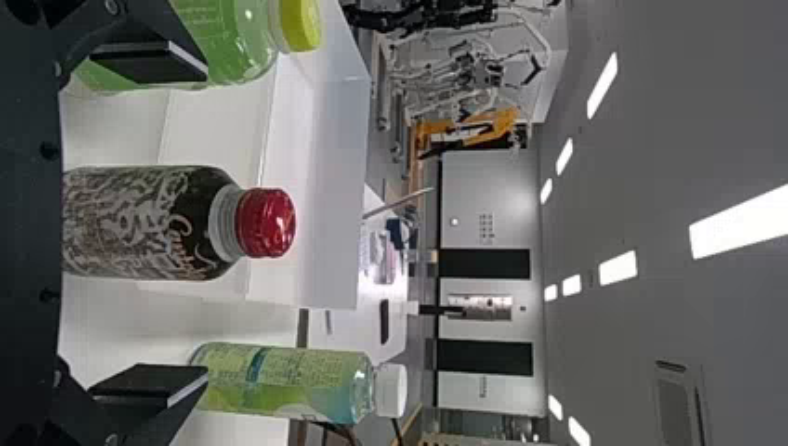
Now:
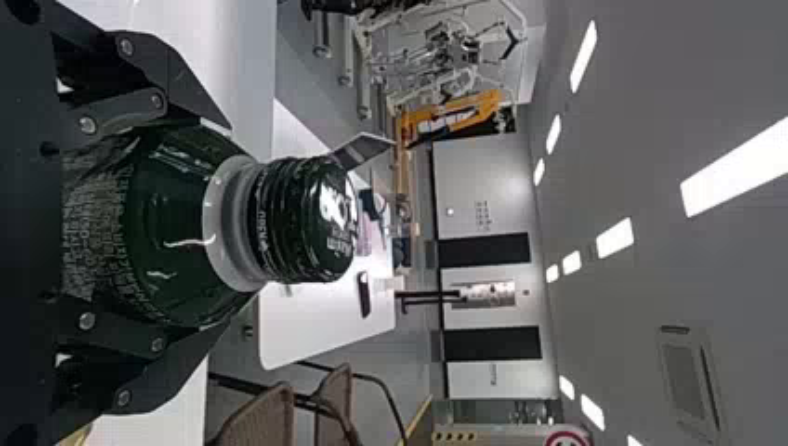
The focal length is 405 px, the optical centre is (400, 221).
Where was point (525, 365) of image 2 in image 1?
[515, 380]
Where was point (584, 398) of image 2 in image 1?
[572, 421]
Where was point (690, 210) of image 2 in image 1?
[696, 253]
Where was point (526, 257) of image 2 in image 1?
[526, 273]
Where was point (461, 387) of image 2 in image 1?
[450, 397]
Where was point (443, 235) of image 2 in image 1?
[445, 244]
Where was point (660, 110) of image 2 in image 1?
[675, 151]
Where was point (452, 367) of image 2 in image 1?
[443, 376]
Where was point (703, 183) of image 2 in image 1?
[712, 228]
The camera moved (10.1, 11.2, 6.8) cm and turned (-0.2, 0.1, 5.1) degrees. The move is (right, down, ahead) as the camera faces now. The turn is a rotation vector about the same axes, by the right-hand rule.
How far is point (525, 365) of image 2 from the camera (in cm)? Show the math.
Match in image 1: (515, 380)
Lens distortion: small
Without the rotation = (515, 380) rotated by (0.2, -0.1, -5.1) degrees = (528, 367)
Parallax in x = 528 - 525 = 3 px, too small to triangulate
Estimated depth ≈ 974.7 cm
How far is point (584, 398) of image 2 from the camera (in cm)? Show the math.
Match in image 1: (572, 421)
Lens distortion: small
Without the rotation = (572, 421) rotated by (0.2, -0.1, -5.1) degrees = (588, 403)
Parallax in y = 403 - 398 = 5 px, too small to triangulate
Estimated depth ≈ 693.5 cm
